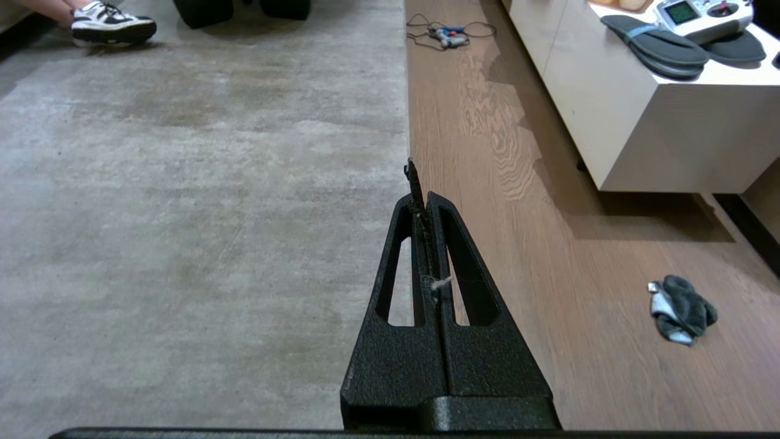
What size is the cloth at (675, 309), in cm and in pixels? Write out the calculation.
Actual span ≈ 11.4 cm
Endpoints: (657, 328), (694, 290)
Apparent span = √((694 - 657)² + (328 - 290)²) = 53 px
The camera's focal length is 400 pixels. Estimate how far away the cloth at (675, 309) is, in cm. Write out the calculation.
Distance from the camera = focal length · actual span / apparent span = 400 · 11.4 / 53 = 86.0 cm
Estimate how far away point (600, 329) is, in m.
0.858
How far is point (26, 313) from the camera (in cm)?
84.9
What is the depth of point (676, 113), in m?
0.824
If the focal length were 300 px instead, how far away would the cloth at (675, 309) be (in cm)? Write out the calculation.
Distance from the camera = focal length · actual span / apparent span = 300 · 11.4 / 53 = 64.5 cm
